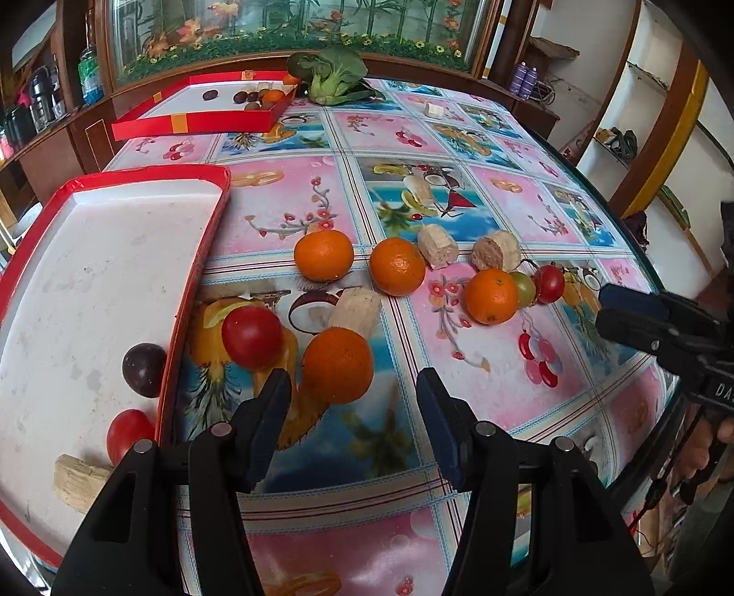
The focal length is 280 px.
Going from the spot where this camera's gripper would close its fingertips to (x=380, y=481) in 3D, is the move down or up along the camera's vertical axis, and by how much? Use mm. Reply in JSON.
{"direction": "down", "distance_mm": 53}

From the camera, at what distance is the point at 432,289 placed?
0.610 ft

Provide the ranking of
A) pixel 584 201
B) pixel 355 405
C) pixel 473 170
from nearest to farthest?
pixel 355 405 < pixel 473 170 < pixel 584 201

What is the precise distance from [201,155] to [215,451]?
1.003 ft

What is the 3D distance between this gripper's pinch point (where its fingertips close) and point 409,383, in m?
0.037

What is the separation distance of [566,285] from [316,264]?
230 mm

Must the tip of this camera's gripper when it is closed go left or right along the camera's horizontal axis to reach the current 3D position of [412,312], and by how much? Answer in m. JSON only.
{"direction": "right", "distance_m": 0.037}

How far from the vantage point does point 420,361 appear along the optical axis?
15.6 centimetres

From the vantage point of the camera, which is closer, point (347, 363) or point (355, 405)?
point (347, 363)

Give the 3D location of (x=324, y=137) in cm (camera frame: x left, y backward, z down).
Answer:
(3.4, -29.1, -19.0)

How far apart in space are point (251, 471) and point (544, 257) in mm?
285

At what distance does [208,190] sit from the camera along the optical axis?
0.665 ft

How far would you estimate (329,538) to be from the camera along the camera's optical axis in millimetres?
97

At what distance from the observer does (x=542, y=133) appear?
3.924 feet

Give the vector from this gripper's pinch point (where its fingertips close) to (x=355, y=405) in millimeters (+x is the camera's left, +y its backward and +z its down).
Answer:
(-1, -7, 19)

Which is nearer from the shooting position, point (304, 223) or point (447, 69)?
point (304, 223)

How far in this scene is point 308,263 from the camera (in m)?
0.158

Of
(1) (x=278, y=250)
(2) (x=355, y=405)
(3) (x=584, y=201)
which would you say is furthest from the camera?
(3) (x=584, y=201)

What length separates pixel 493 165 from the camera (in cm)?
32.1

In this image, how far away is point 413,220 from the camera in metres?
0.224

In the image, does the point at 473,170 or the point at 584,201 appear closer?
the point at 473,170

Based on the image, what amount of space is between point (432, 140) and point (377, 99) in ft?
0.589

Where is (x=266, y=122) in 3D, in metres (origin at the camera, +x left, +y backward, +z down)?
(0.103, -0.278, -0.212)

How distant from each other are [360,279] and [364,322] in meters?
0.048

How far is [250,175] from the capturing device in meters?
0.234

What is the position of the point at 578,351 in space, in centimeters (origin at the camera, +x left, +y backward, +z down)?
(-18.1, -17.1, 4.1)

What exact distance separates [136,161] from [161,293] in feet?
0.745
